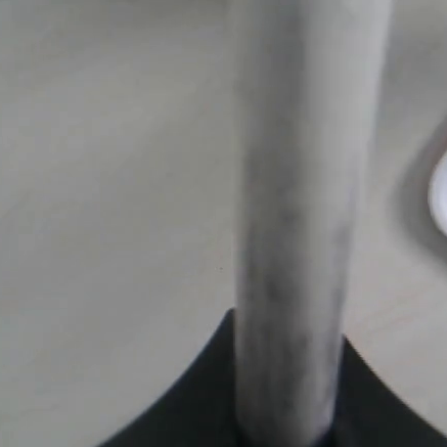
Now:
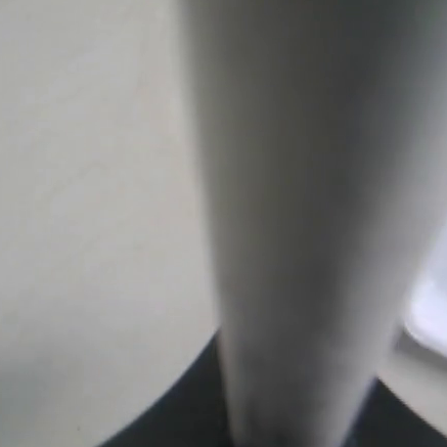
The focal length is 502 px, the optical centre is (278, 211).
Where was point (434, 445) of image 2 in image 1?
on the gripper
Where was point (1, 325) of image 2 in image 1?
[191, 177]
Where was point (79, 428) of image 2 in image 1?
[217, 261]
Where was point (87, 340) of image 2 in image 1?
[232, 197]
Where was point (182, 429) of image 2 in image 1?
on the gripper
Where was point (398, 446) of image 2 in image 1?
on the gripper
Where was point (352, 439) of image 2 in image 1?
on the gripper
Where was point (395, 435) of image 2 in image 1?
on the gripper
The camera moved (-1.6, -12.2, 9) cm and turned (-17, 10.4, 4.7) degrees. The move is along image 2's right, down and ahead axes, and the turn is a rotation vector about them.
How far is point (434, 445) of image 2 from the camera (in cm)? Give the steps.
Match in image 1: it moves with the camera, so can't triangulate
Depth ≈ 6.7 cm
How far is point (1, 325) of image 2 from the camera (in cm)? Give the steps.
Match in image 1: (191, 177)
Lens distortion: small
With the camera's turn undone = (191, 177) rotated by (17, -10.4, -4.7) degrees = (73, 26)
Shift in y = 26 - 325 = -299 px
Pixels from centre = 26 - 211 = -185 px
Depth = (focal length × move down - pixels from centre × move ahead) / shift = (502 × (-12.2) - (-185) × 9) / (-299) = (-6124.4 - (-1665)) / (-299) = -4459.4 / (-299) = 14.9 cm
